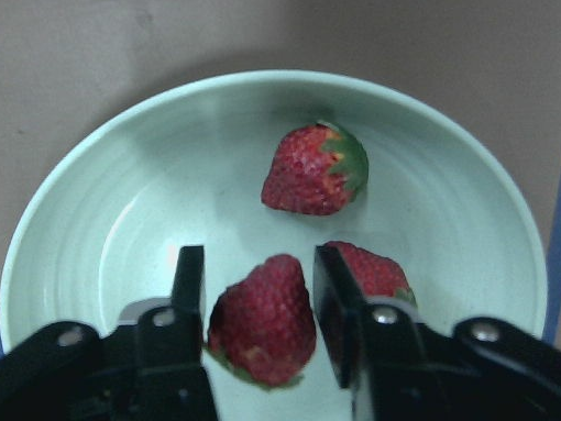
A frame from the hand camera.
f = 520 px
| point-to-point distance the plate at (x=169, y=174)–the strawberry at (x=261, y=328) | 6.4 centimeters |
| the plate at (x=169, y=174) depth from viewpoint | 18.6 centimeters |
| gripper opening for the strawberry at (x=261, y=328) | 3.2 centimeters |
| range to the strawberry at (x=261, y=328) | 15.0 centimeters |
